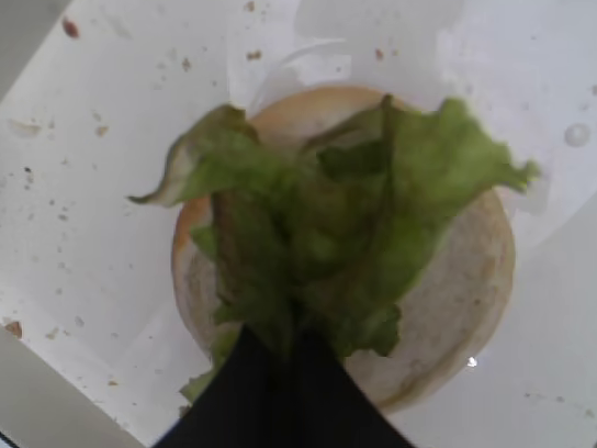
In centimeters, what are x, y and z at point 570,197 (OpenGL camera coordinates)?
(7.0, 0.7, -14.1)

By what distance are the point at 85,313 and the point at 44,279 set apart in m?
0.017

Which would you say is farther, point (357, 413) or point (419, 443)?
point (419, 443)

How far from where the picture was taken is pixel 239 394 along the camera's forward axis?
0.086 metres

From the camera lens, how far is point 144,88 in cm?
14.7

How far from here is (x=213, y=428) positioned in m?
0.076

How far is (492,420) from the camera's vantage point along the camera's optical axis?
0.169 metres

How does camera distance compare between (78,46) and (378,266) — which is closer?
(378,266)

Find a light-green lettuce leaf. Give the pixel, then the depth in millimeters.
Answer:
(336,223), 107 millimeters

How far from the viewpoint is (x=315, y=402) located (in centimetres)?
8.4

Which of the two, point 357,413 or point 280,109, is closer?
point 357,413

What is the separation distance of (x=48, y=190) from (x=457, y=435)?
14.8cm

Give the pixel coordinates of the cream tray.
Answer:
[41, 190]

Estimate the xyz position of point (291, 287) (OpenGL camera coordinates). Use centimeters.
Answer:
(-0.1, -1.3, -10.8)

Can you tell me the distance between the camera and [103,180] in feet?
0.521

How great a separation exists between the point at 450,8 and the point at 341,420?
0.327 feet

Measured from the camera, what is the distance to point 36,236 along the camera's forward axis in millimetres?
170

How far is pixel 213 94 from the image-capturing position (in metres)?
0.145

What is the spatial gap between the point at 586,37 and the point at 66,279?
162 millimetres
